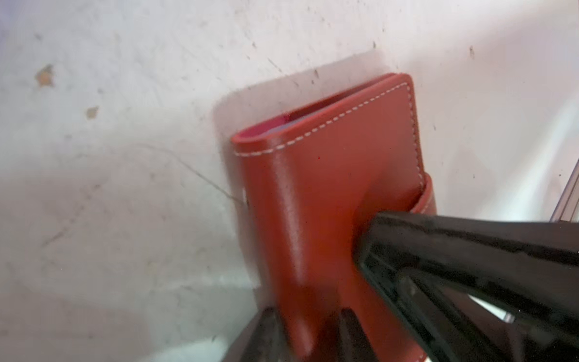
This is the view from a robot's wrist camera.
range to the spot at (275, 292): 9.2 cm
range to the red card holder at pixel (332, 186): 9.2 cm
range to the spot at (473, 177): 18.9 cm
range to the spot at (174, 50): 7.6 cm
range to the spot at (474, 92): 18.1 cm
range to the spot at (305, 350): 9.5 cm
